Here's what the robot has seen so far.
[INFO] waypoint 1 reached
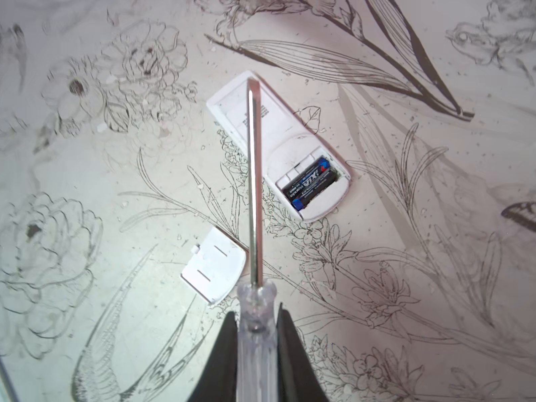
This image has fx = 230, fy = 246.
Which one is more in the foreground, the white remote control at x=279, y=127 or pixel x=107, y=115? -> white remote control at x=279, y=127
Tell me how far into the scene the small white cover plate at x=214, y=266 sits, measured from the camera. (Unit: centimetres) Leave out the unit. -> 18.8
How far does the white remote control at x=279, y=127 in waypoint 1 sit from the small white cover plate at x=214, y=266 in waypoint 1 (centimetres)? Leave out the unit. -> 12.5
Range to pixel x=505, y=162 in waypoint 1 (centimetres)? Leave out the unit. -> 19.7
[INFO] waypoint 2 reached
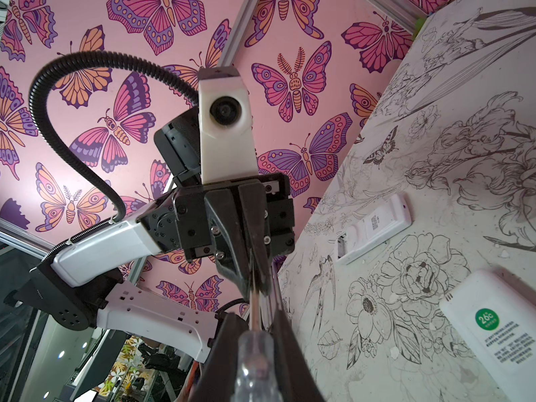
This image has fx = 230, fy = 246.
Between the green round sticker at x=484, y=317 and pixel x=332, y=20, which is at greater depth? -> pixel x=332, y=20
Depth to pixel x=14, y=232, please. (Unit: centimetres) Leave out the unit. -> 65.8
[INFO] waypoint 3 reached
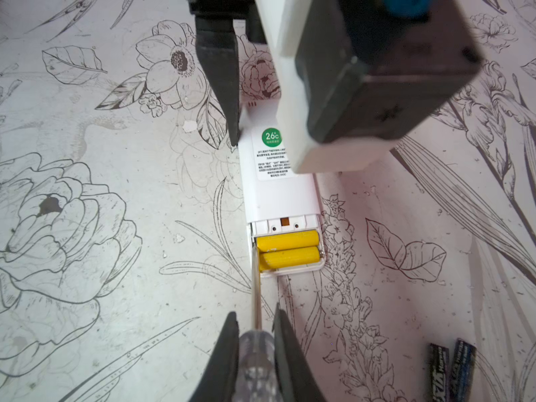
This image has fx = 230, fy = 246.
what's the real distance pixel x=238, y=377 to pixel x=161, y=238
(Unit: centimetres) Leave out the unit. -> 11.9
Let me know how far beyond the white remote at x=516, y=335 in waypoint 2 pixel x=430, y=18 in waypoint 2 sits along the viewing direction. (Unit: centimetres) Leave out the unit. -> 33.9
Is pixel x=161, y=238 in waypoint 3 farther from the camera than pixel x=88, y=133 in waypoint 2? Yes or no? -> no
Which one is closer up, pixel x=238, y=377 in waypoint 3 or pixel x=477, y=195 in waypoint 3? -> pixel x=238, y=377 in waypoint 3
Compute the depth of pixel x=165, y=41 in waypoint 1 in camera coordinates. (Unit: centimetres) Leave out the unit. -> 25.0
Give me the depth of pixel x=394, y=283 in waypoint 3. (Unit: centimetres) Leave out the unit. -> 17.4
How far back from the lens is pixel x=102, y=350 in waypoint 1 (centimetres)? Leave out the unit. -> 18.0
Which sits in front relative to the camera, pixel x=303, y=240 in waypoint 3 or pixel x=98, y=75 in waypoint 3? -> pixel x=303, y=240 in waypoint 3
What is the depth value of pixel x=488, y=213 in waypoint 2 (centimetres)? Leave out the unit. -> 24.5
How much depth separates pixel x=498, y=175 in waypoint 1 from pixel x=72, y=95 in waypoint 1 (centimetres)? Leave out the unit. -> 4.7
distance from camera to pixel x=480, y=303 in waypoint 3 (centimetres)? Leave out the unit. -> 17.9
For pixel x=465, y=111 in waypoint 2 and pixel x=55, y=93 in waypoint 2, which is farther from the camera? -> pixel x=55, y=93 in waypoint 2
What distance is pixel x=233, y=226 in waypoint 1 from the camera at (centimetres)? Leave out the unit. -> 19.8
